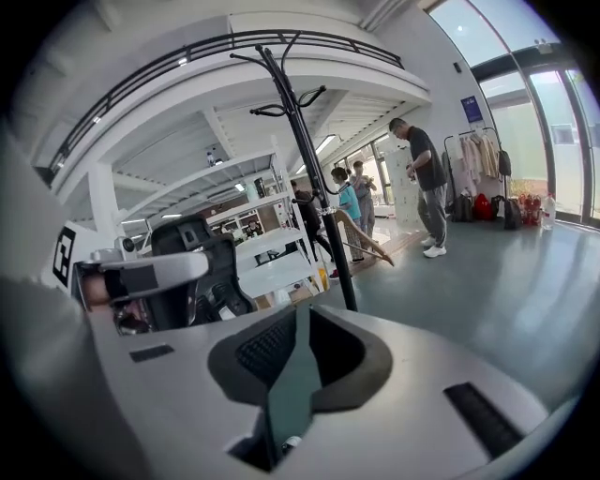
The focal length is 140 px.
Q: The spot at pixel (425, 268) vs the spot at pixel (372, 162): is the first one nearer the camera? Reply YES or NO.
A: YES
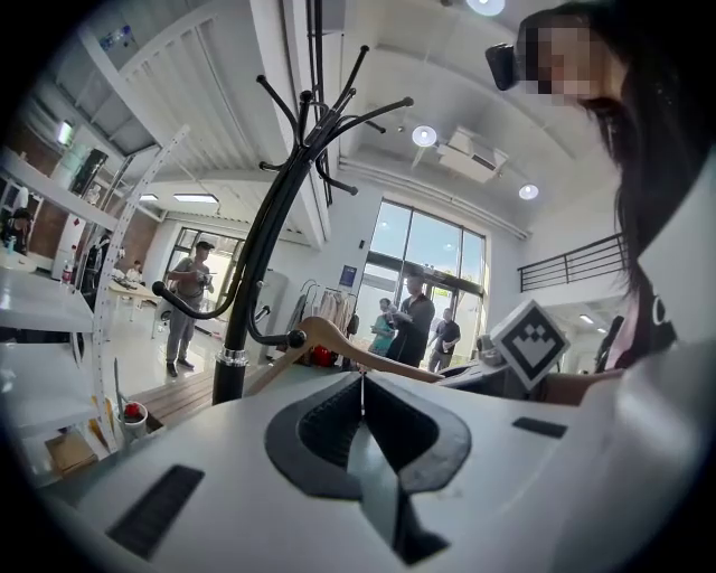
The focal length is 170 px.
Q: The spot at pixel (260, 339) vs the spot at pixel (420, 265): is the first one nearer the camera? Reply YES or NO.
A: YES
